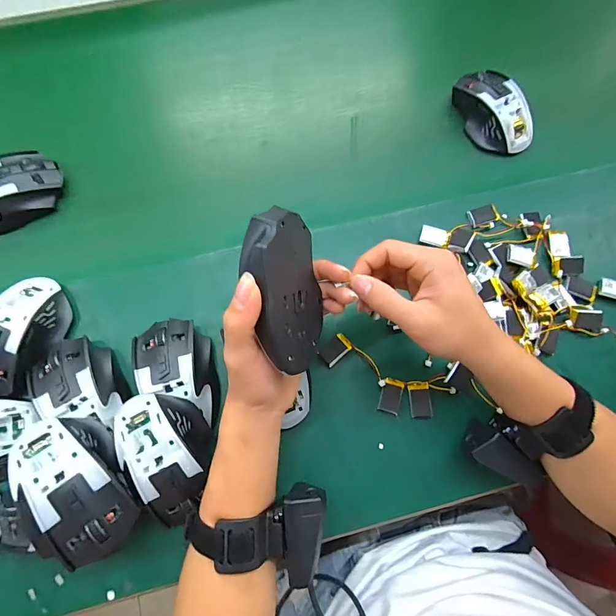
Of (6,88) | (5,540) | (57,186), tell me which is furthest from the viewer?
(6,88)

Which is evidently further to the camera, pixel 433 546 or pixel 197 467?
pixel 433 546

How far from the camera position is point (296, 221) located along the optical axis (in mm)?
265

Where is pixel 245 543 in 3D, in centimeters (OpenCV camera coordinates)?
(-4.6, 17.5, 27.5)

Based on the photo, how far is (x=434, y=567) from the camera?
0.364 metres

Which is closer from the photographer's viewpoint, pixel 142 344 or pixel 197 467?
pixel 197 467

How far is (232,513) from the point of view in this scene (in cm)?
28.1

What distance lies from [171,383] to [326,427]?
6.02 inches

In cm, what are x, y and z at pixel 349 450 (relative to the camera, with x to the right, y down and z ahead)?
(4.0, 13.8, 36.0)

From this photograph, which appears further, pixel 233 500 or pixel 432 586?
pixel 432 586

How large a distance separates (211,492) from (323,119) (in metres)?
0.431

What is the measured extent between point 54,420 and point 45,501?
0.067 m

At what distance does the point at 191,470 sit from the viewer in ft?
1.001

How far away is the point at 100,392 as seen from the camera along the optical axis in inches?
13.23

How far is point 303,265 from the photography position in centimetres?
27.7

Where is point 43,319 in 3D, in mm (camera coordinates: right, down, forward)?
(-255, 12, 358)

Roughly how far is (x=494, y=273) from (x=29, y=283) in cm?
48.0

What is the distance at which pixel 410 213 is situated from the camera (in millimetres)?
419

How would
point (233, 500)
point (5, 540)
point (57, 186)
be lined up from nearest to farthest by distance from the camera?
point (233, 500) → point (5, 540) → point (57, 186)

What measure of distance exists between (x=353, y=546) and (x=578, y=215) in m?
0.449

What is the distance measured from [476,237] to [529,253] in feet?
0.188

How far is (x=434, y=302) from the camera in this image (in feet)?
0.894

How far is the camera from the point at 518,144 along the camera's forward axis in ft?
1.473
